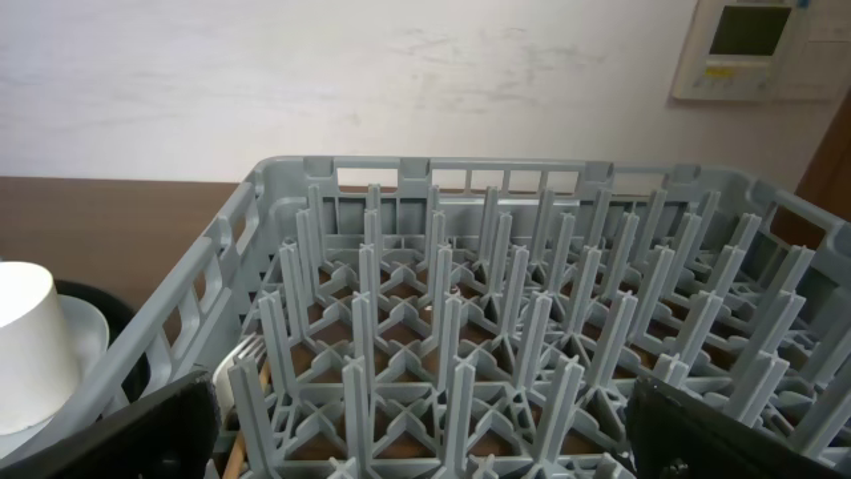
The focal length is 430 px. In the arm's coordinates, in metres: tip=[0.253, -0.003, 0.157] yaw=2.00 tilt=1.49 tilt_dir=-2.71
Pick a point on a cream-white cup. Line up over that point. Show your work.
Cream-white cup: at (40, 366)
Where the gripper would land: below the picture
Offset right in the picture ≈ -0.221 m
Offset up in the picture ≈ 0.113 m
Picture right, in the arm's axes = (cos(yaw), sin(yaw)) = (cos(2.00), sin(2.00)) = (-0.416, 0.909)
Picture up, in the arm's axes = (-sin(yaw), cos(yaw)) = (-0.909, -0.416)
Move = offset right × picture right + offset up × picture up = -0.221 × (-0.416, 0.909) + 0.113 × (-0.909, -0.416) = (-0.011, -0.248) m
New position = tip + move = (0.253, -0.003) + (-0.011, -0.248) = (0.242, -0.251) m
Distance to move = √((-0.011)² + (-0.248)²) = 0.248 m
Lined up before the move (within 0.02 m)? 0.248 ≥ 0.02, so no
